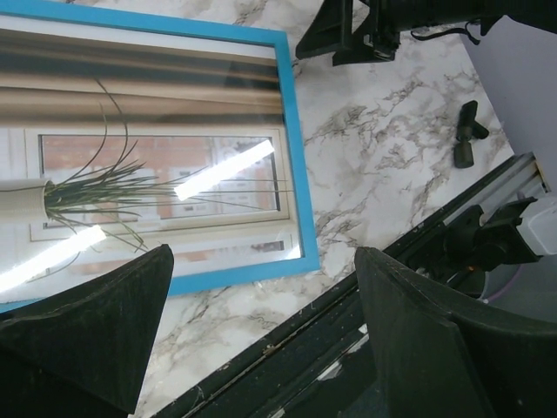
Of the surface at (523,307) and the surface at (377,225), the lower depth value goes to the surface at (377,225).
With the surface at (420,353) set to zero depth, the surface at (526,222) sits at 33.0cm.
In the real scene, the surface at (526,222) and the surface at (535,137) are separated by 36.1cm, point to point.
